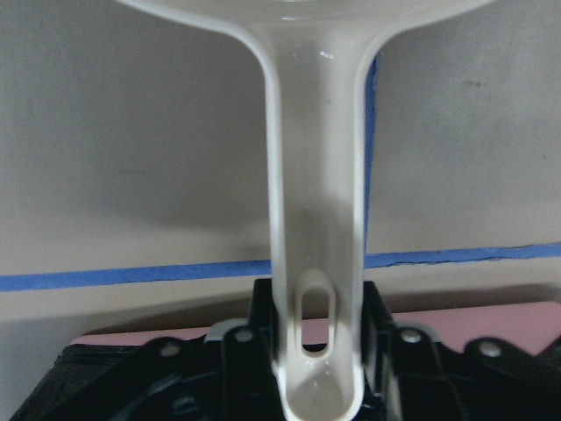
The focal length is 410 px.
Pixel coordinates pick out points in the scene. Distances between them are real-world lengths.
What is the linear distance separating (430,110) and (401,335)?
0.128 m

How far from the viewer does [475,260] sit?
22.5 cm

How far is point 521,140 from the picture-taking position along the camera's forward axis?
20.4 cm

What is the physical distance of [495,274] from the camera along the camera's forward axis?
0.229 metres

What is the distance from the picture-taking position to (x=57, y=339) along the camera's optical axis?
0.730 feet

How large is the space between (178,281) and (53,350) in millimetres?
83

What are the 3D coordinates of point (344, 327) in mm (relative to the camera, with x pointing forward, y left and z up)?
(145, -21, -42)

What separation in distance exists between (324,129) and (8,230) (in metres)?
0.165

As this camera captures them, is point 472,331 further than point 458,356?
Yes

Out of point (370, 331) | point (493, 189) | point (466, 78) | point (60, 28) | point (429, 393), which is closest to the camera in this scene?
point (429, 393)

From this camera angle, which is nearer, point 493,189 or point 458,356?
point 458,356

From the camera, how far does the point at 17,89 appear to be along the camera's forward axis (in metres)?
0.178

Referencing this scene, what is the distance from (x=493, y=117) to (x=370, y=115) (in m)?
0.062

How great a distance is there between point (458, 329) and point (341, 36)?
0.167 meters

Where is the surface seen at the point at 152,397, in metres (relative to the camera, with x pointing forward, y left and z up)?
(0.089, 0.029, -0.041)

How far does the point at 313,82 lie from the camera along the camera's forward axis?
0.146 meters

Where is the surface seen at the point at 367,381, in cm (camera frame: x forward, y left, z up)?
(13.4, -2.8, -5.7)

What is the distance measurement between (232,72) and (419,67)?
0.086 metres

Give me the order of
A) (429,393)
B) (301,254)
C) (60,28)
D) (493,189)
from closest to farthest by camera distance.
(429,393)
(301,254)
(60,28)
(493,189)

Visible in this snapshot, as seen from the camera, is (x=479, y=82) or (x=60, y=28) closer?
(x=60, y=28)

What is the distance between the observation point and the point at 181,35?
0.176m

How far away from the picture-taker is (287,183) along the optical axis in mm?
148

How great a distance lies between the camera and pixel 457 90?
7.61 inches
